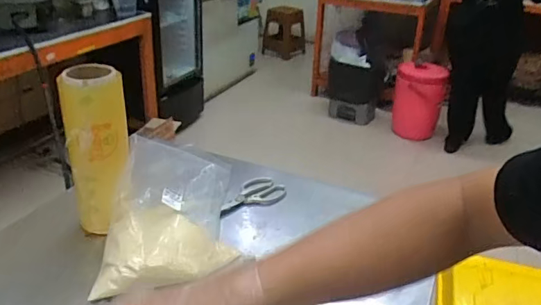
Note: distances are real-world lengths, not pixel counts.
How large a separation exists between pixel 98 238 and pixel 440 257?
71.6cm

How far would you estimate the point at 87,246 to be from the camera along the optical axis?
0.947 m

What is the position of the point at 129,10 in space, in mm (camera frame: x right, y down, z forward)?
(-758, -761, 2572)

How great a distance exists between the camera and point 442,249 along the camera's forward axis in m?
0.425

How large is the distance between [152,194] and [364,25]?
221.2 centimetres

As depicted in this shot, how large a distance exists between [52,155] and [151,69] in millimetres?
732

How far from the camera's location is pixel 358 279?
16.41 inches

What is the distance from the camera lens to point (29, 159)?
259.8 cm

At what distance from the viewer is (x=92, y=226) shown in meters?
0.938

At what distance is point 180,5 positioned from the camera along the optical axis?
258.2cm

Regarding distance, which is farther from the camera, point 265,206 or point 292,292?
point 265,206

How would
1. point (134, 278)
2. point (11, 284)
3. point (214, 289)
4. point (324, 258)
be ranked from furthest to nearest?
point (11, 284) > point (134, 278) > point (324, 258) > point (214, 289)

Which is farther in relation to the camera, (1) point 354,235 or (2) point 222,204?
(2) point 222,204

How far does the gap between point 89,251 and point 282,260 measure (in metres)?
0.673

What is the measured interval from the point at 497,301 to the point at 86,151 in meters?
0.960

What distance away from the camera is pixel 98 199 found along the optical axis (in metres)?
0.910

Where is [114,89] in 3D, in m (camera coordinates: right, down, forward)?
(-0.277, -0.113, 0.858)

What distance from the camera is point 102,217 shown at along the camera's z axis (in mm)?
932

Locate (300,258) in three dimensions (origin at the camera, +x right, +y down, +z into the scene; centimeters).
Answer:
(2.5, 8.7, 40.0)

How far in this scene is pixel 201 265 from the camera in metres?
0.841

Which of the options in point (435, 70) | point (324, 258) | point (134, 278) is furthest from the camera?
point (435, 70)

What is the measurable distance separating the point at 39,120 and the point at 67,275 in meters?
1.782

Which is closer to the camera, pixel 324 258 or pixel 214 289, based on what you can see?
pixel 214 289
